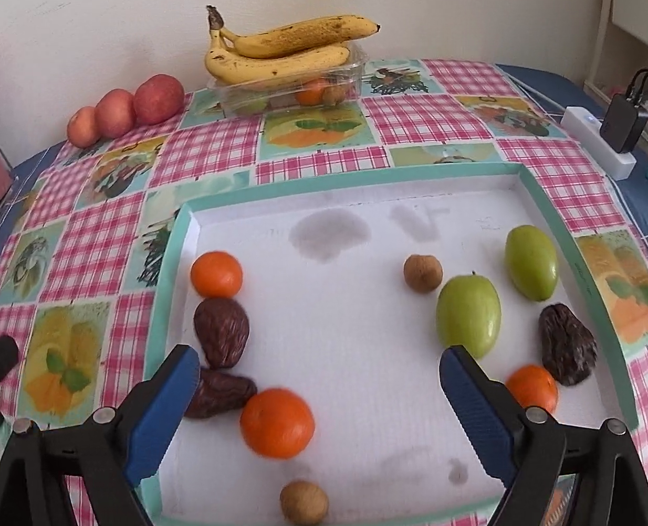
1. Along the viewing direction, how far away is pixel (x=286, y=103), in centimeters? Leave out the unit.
35.0
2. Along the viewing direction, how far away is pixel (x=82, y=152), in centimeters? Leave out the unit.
40.0
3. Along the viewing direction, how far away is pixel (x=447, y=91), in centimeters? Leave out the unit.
37.0
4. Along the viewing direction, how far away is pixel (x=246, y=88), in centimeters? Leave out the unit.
30.9
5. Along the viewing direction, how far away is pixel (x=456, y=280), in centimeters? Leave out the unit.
17.5
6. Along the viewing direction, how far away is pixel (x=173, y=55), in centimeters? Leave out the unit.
39.4
